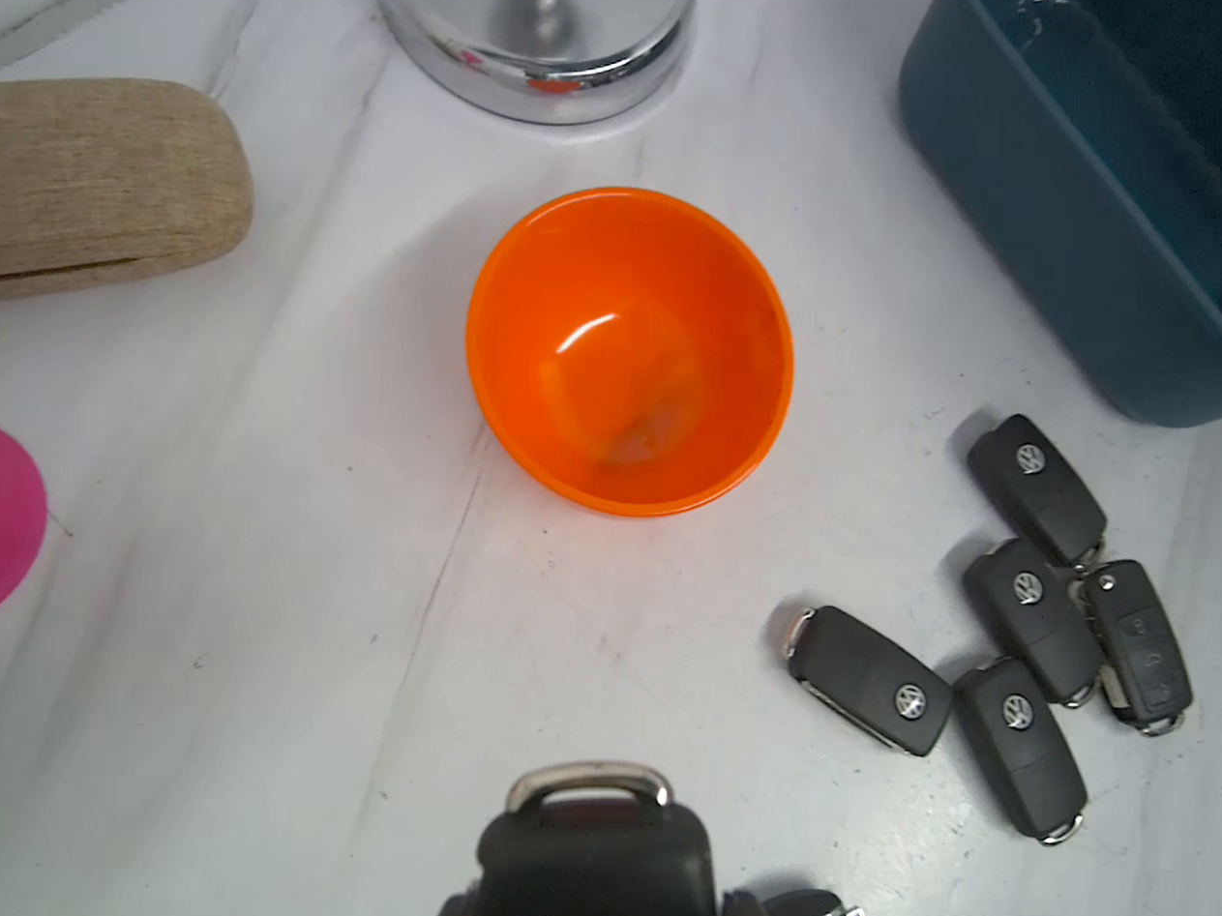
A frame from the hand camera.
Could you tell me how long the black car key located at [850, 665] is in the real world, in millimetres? It comes to about 67mm.
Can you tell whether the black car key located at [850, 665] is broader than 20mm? Yep.
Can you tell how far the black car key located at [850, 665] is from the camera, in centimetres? I'd estimate 24.9cm.
